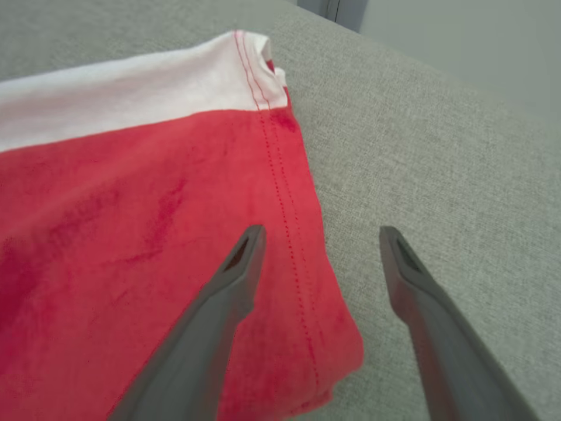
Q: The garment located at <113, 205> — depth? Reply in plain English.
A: Judging by eye, the garment located at <113, 205> is 5.0 inches from the camera.
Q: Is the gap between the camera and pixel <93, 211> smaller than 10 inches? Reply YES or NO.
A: YES
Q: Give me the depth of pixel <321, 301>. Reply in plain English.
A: The range from the camera to pixel <321, 301> is 4.6 inches.
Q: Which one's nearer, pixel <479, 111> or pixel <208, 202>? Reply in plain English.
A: Between pixel <479, 111> and pixel <208, 202>, the lens is nearest to pixel <208, 202>.
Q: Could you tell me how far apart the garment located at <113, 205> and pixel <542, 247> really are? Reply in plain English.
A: Going straight from the garment located at <113, 205> to pixel <542, 247> covers 8.1 inches.
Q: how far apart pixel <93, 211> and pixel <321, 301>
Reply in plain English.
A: Between pixel <93, 211> and pixel <321, 301>, the distance is 4.0 inches.
